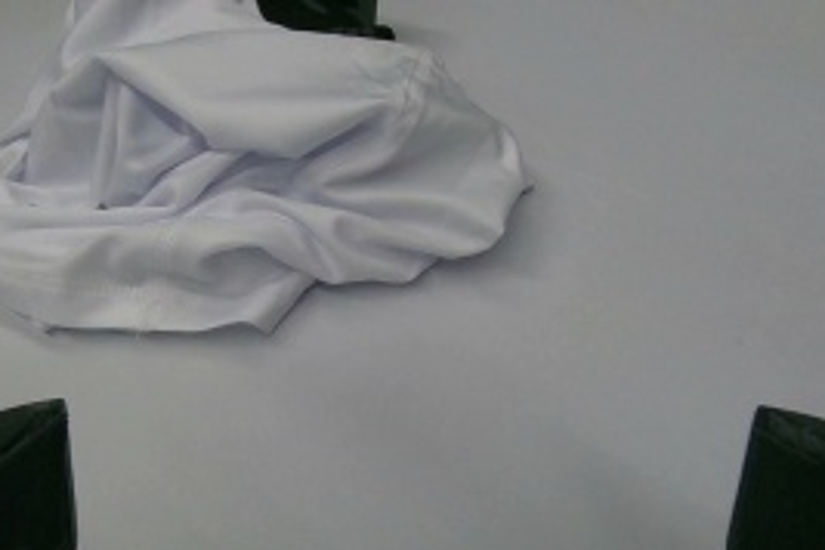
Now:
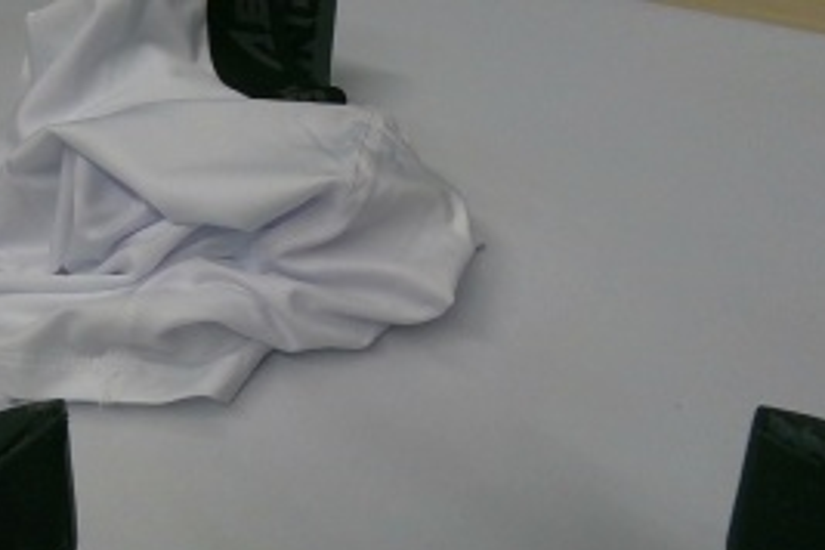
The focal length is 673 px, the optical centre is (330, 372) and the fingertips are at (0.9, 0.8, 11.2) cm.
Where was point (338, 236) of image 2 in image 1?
[385, 165]
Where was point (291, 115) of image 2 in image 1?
[339, 47]
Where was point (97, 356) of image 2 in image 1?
[136, 285]
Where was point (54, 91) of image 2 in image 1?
[99, 24]
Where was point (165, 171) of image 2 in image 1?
[211, 95]
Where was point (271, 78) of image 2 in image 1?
[316, 20]
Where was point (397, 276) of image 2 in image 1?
[445, 206]
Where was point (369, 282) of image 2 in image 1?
[416, 212]
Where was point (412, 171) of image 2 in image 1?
[461, 104]
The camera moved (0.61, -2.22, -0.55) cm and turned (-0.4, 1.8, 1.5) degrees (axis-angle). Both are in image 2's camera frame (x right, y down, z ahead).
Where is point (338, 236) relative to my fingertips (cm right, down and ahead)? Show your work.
Same point in image 1: (385, 165)
Lens distortion: small
Corrected for the turn = (385, 165) rotated by (0.4, -1.8, -1.5) degrees = (358, 159)
Disparity in y = 159 - 236 = -77 px
Pixels from centre = 159 - 372 = -213 px
Depth = (focal length · move down - pixels from centre · move ahead) / disparity = (673 · (-2.22) - (-213) · (-0.55)) / (-77) = (-1494.06 - 117.15) / (-77) = -1611.21 / (-77) = 20.9 cm
Right of the camera = (x - centre x) · depth / focal length = (338 - 330) · 20.9 / 673 = 0.2 cm
Down from the camera = (y - centre y) · depth / focal length = (236 - 372) · 20.9 / 673 = -4.2 cm
Offset = (right, down, depth) - fingertips = (0.2, -4.2, 20.9) - (0.9, 0.8, 11.2) = (-0.7, -5.0, 9.7) cm
Between the fingers? no
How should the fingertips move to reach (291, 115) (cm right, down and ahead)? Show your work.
Same point in image 1: (339, 47)
Lens distortion: small
Corrected for the turn = (339, 47) rotated by (0.4, -1.8, -1.5) degrees = (309, 41)
Disparity in y = 41 - 115 = -74 px
Pixels from centre = 41 - 372 = -331 px
Depth = (focal length · move down - pixels from centre · move ahead) / disparity = (673 · (-2.22) - (-331) · (-0.55)) / (-74) = (-1494.06 - 182.05) / (-74) = -1676.11 / (-74) = 22.7 cm
Right of the camera = (x - centre x) · depth / focal length = (291 - 330) · 22.7 / 673 = -1.3 cm
Down from the camera = (y - centre y) · depth / focal length = (115 - 372) · 22.7 / 673 = -8.7 cm
Offset = (right, down, depth) - fingertips = (-1.3, -8.7, 22.7) - (0.9, 0.8, 11.2) = (-2.2, -9.5, 11.5) cm
Between the fingers? no
